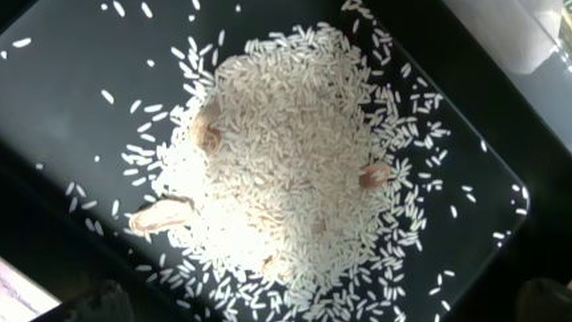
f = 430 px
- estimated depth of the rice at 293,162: 21.0 cm
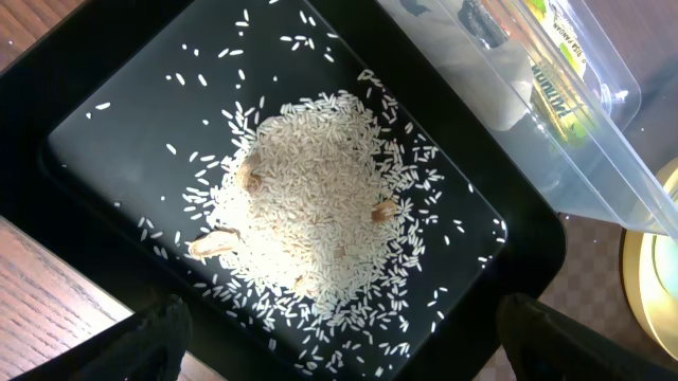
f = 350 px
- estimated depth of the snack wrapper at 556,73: 13.7 cm
